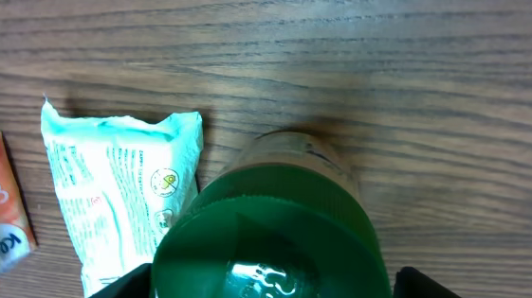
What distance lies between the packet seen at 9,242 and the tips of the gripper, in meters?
About 0.173 m straight-line.
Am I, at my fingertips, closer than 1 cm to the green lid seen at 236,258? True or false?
False.
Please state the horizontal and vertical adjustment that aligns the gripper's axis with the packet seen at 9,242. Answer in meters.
The gripper should go 0.155 m to the left and 0.039 m down.
